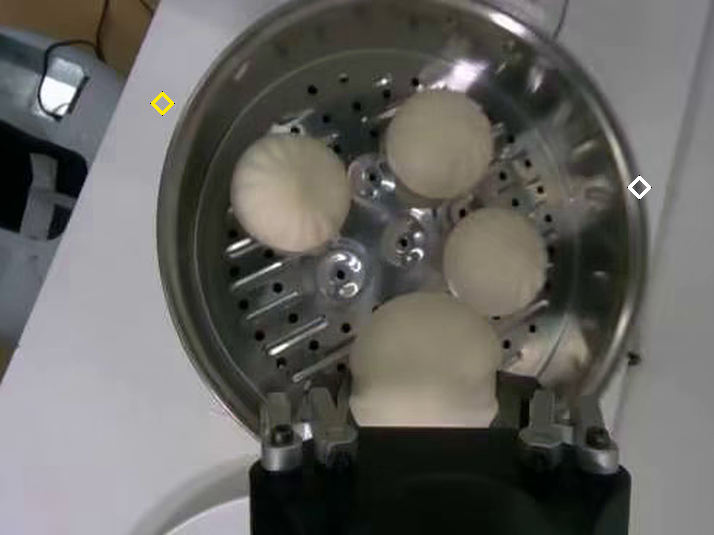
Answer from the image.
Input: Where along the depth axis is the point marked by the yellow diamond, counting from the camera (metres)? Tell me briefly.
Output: About 0.470 m.
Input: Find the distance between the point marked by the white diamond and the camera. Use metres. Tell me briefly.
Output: Approximately 0.284 m.
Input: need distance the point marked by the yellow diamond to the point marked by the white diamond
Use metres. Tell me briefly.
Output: Roughly 0.420 m.
